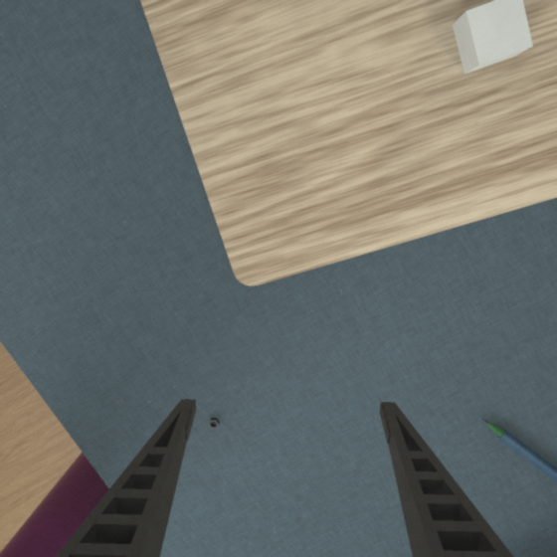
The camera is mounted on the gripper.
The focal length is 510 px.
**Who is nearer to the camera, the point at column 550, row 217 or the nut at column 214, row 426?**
The point at column 550, row 217.

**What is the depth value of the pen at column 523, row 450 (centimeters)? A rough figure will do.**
48 cm.

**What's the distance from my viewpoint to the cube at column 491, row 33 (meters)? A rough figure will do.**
0.37 m.

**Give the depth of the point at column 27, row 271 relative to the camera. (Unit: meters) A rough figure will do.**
0.49 m.

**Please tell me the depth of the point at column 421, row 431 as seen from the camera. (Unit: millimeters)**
494 mm.

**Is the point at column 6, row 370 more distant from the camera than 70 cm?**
Yes.

